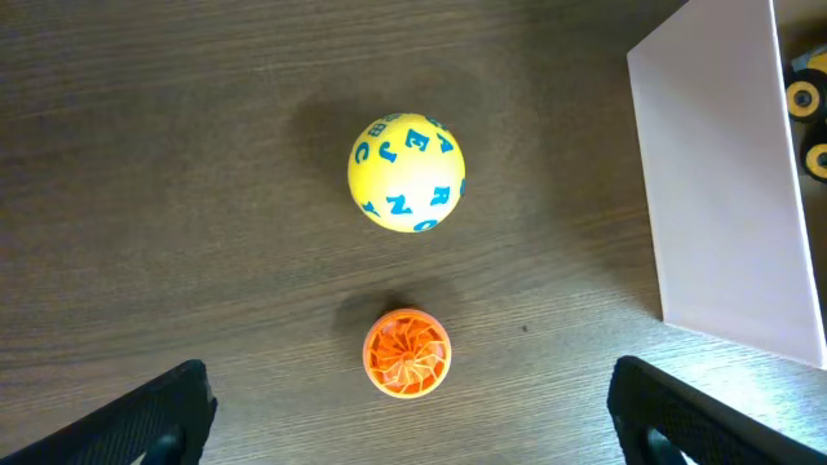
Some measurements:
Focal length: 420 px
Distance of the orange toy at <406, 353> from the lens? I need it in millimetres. Close to 240 mm.
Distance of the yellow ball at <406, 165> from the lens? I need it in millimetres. Close to 210 mm.
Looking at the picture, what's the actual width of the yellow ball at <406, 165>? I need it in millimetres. Something like 62 mm.
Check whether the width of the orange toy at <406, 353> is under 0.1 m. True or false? true
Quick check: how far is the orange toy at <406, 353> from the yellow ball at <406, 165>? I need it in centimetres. Estimated: 11 cm.
